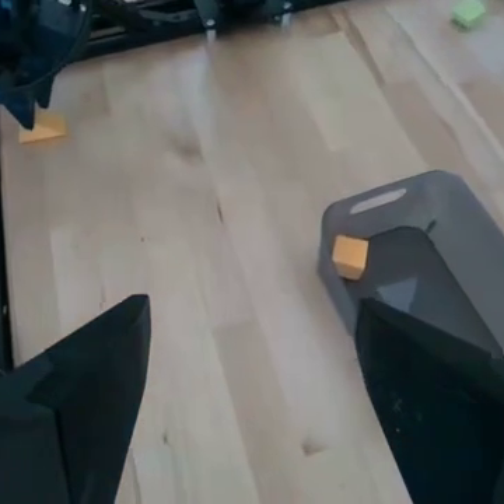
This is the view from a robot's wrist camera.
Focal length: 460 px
Input: Passing an item from the spot of the light green cube at (x=468, y=23) to the spot of the small tan block at (x=349, y=247), which image direction does it move: left or right?
Output: left
Input: If you ran np.fliplr on the photo, which side would the grey tray at (x=450, y=273) appear on, left or right?
Output: left
Input: Someone faces the lens and wants the light green cube at (x=468, y=23). Starting from the small tan block at (x=349, y=247), which way should they reach, their right or left?
Output: left
Input: Which vertical edge of the picture, right or left, is nearest to the grey tray at (x=450, y=273)?
Output: right
